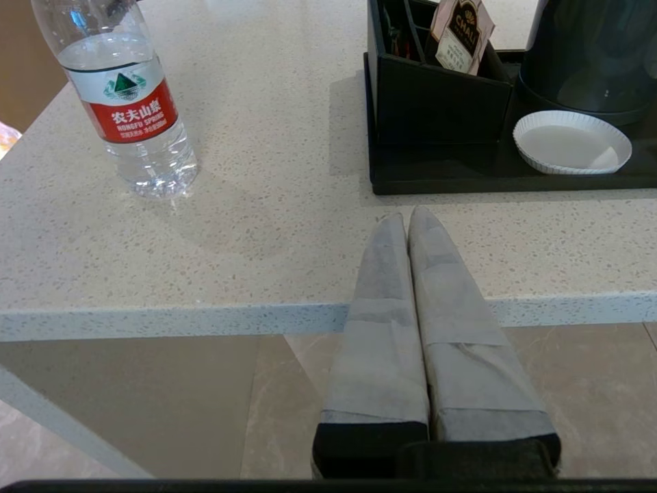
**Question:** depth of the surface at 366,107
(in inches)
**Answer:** 18.6in

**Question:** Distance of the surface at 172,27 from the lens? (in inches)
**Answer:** 25.3in

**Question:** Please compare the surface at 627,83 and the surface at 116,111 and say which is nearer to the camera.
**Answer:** the surface at 116,111

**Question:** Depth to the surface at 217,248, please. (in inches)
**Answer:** 13.7in

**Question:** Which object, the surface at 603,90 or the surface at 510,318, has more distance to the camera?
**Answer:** the surface at 603,90

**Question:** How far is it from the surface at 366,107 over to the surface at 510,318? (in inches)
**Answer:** 10.8in

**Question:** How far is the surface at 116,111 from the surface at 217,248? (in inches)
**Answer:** 4.6in

